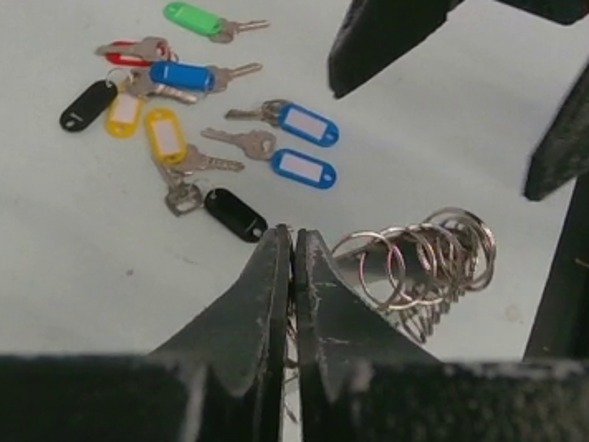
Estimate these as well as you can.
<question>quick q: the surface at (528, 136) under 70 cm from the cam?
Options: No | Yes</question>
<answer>Yes</answer>
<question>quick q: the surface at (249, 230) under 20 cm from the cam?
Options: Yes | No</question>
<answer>No</answer>
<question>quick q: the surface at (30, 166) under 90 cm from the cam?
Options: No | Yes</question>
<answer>Yes</answer>
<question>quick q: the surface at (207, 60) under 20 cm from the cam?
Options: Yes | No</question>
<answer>No</answer>
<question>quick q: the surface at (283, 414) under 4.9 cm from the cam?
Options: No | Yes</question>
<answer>No</answer>
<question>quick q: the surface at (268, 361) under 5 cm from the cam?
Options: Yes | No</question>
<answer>No</answer>
